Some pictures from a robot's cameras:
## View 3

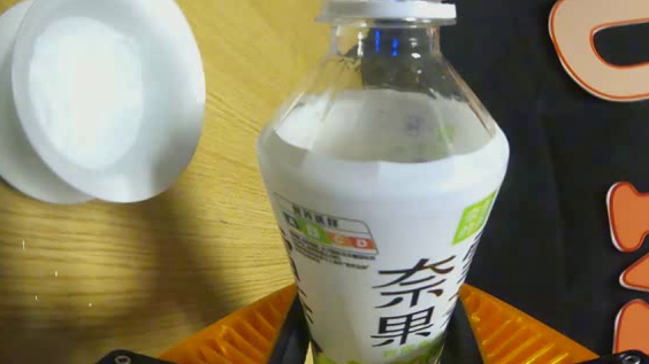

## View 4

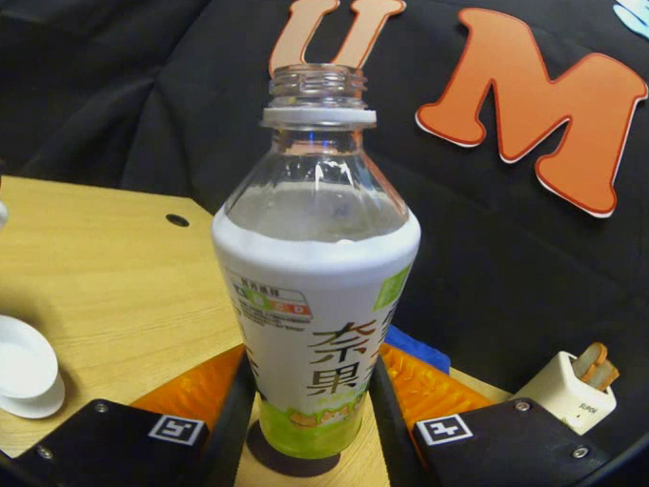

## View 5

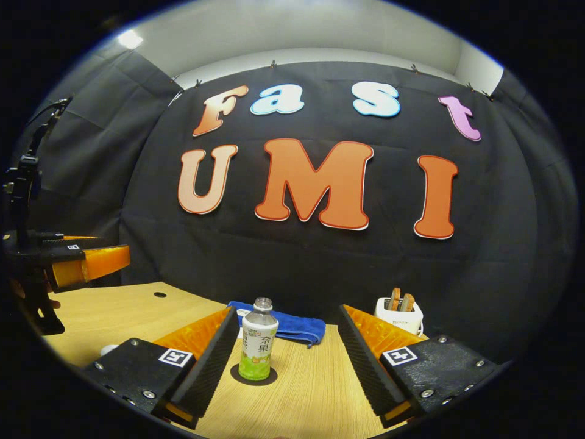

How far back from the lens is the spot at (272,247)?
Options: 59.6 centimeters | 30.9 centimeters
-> 59.6 centimeters
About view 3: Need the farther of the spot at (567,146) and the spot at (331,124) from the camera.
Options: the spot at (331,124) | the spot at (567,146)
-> the spot at (567,146)
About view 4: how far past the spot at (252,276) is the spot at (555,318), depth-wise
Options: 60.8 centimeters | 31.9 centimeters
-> 31.9 centimeters
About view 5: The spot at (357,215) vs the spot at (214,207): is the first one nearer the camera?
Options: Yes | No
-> Yes
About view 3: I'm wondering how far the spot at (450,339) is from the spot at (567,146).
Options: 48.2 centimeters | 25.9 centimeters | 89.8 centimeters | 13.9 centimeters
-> 48.2 centimeters
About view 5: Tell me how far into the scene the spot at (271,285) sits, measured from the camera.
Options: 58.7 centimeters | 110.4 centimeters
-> 58.7 centimeters
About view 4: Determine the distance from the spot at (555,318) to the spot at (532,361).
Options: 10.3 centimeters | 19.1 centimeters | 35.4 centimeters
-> 10.3 centimeters
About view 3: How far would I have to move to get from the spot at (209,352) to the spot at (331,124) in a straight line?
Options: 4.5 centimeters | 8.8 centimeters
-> 8.8 centimeters
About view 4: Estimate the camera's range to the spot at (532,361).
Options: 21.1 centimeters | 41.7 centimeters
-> 41.7 centimeters
